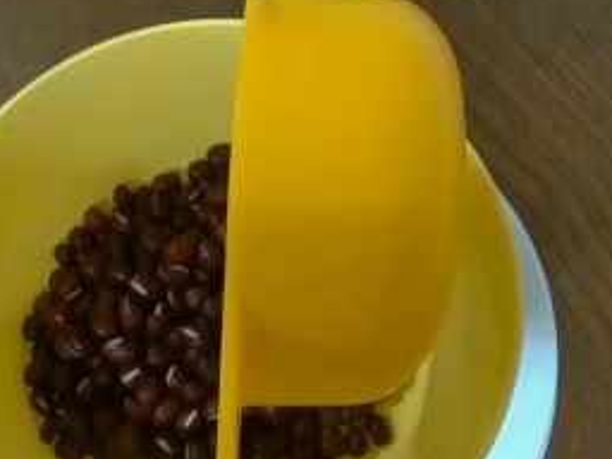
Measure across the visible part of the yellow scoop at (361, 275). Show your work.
Real span ≈ 3.3 cm
Endpoints: (228, 268), (450, 280)
Apparent span = sqrt((450 - 228)^2 + (280 - 268)^2) = 222 px
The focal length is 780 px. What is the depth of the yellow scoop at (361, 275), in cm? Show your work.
Distance from the camera = focal length * real span / apparent span = 780 * 3.3 / 222 = 11.6 cm
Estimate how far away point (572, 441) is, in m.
0.219
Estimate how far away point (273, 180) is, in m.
0.110
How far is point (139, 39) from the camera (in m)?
0.165
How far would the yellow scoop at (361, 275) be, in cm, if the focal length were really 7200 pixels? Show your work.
Distance from the camera = focal length * real span / apparent span = 7200 * 3.3 / 222 = 107.0 cm
